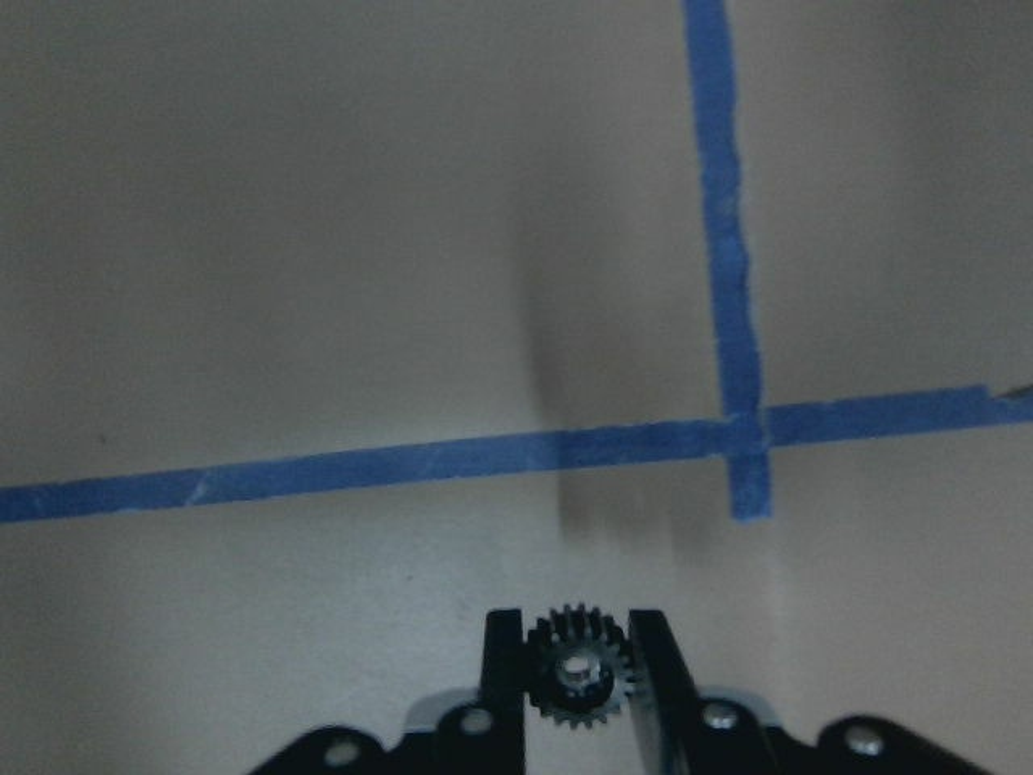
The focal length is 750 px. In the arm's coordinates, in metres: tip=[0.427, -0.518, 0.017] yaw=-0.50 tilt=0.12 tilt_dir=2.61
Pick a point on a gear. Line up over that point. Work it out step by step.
Gear: at (580, 666)
Going straight down, the gripper lands at: (575, 657)
Gap right in the image ≈ 0.000 m
Gap up in the image ≈ -0.007 m
Image right, in the arm's axes = (cos(yaw), sin(yaw)) = (cos(-0.50), sin(-0.50)) = (0.878, -0.479)
Image up, in the arm's axes = (-sin(yaw), cos(yaw)) = (0.479, 0.878)
Move = gap right × image right + gap up × image up = 0.000 × (0.878, -0.479) + (-0.007) × (0.479, 0.878) = (-0.003, -0.006) m
New position = tip + move = (0.427, -0.518) + (-0.003, -0.006) = (0.424, -0.524) m
Length of the move = √((-0.003)² + (-0.006)²) = 0.007 m
Lined up before the move (within 0.02 m)? 0.007 < 0.02, so yes
